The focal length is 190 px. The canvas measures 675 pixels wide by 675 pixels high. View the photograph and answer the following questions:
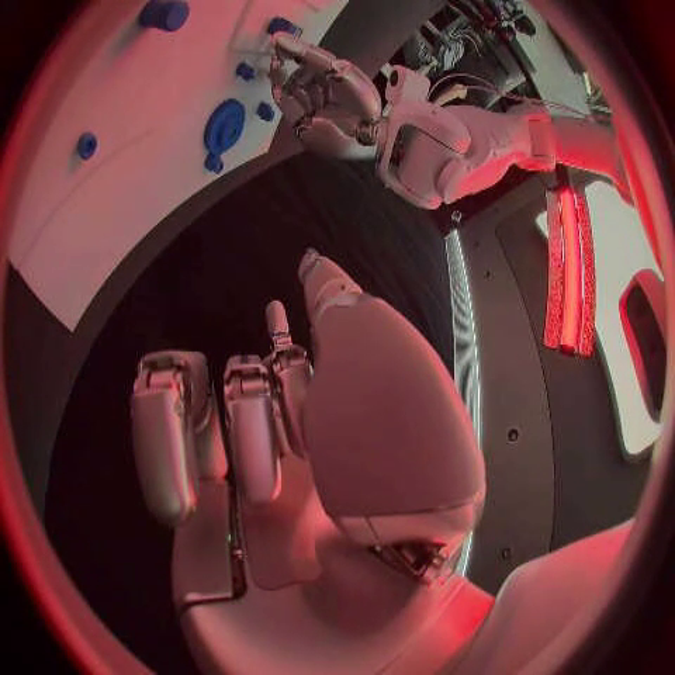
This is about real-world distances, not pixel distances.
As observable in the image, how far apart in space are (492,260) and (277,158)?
2383 millimetres

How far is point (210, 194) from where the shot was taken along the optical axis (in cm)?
24.6

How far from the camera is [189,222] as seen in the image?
239 mm

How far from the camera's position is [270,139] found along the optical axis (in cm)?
27.5

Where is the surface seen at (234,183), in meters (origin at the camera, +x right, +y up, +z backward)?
(-0.191, 0.241, -0.293)

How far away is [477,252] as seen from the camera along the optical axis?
188.6 cm

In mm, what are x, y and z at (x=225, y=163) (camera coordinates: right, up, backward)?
(-163, 214, -216)

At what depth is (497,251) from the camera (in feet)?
5.339

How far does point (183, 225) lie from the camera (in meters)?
0.226

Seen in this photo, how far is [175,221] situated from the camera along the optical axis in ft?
0.654

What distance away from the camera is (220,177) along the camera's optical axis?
9.45 inches

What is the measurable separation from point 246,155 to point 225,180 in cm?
5.2

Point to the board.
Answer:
(100, 211)
